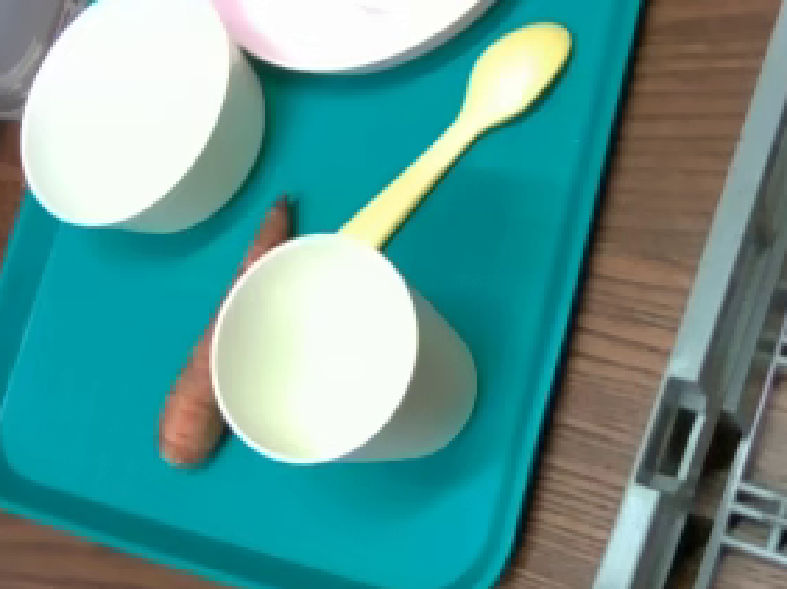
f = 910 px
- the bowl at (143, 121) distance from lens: 44.5 centimetres.
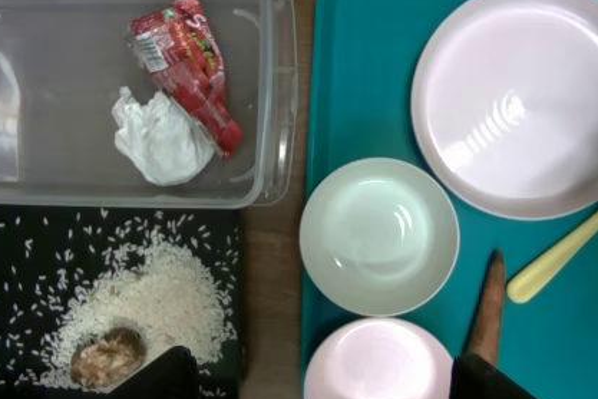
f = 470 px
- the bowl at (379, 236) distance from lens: 38.6 centimetres.
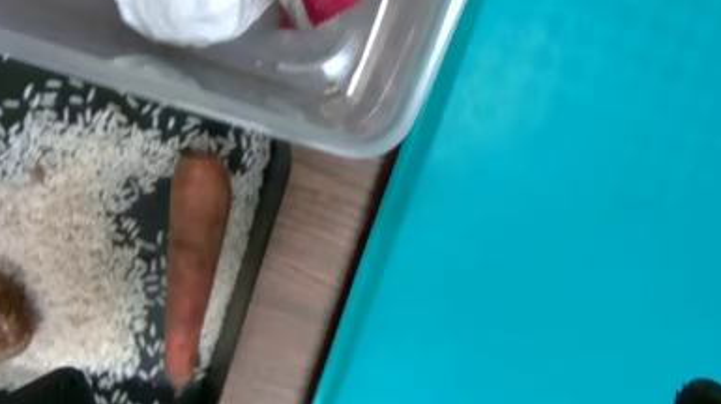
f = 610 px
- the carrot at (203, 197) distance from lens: 27.3 centimetres.
